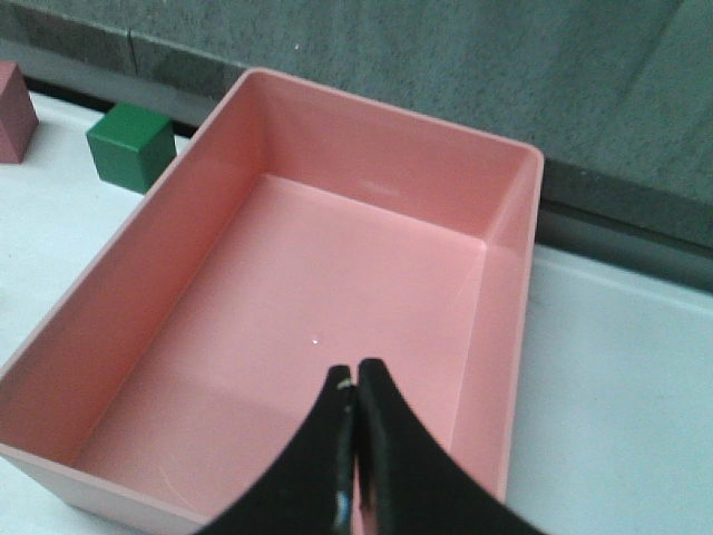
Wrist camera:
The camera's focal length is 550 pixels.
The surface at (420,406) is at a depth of 37.6 cm.
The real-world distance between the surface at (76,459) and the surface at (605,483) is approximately 33.0 cm.
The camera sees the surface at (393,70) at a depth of 47.6 cm.
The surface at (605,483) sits 36.2 cm from the camera.
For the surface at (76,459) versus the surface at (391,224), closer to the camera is the surface at (76,459).
